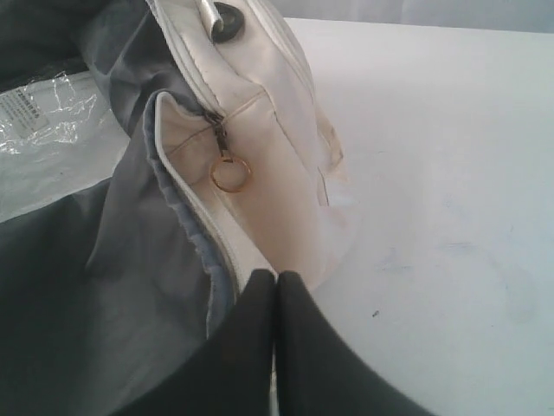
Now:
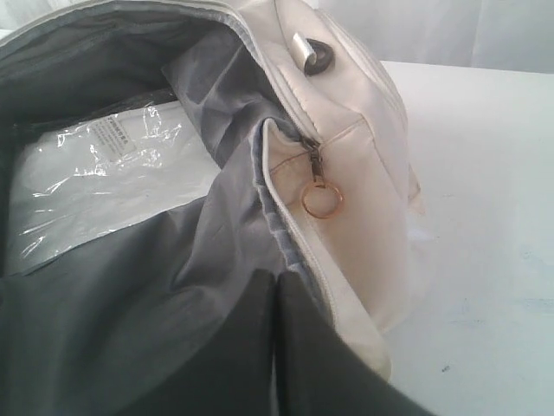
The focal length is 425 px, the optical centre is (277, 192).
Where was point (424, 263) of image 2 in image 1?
[346, 228]
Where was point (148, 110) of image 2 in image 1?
[60, 81]
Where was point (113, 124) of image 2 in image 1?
[22, 97]
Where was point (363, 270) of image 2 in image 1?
[277, 240]
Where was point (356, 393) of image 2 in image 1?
on the gripper
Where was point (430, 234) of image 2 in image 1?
[352, 199]
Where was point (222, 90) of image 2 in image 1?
[130, 59]
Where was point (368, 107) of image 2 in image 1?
[270, 78]
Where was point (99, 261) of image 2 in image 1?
[5, 245]
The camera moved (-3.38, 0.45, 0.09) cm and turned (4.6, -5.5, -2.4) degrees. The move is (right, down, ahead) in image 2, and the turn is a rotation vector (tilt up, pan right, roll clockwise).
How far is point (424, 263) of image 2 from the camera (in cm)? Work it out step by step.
Match in image 1: (346, 228)
Lens distortion: small
With the camera's turn undone = (346, 228) rotated by (-4.6, 5.5, 2.4) degrees = (387, 268)
Shift in x = 387 − 424 = -37 px
Pixels from centre = 387 − 277 = 110 px
Depth = (focal length × move right − pixels from centre × move ahead) ÷ shift = (425 × (-3.38) − 110 × 0.09) ÷ (-37) = (-1436.5 − 9.9) ÷ (-37) = -1446.4 ÷ (-37) = 39.1 cm
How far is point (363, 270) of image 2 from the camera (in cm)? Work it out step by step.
Match in image 1: (277, 240)
Lens distortion: small
With the camera's turn undone = (277, 240) rotated by (-4.6, 5.5, 2.4) degrees = (315, 276)
Shift in x = 315 − 363 = -48 px
Pixels from centre = 315 − 277 = 38 px
Depth = (focal length × move right − pixels from centre × move ahead) ÷ shift = (425 × (-3.38) − 38 × 0.09) ÷ (-48) = (-1436.5 − 3.42) ÷ (-48) = -1439.92 ÷ (-48) = 30.0 cm
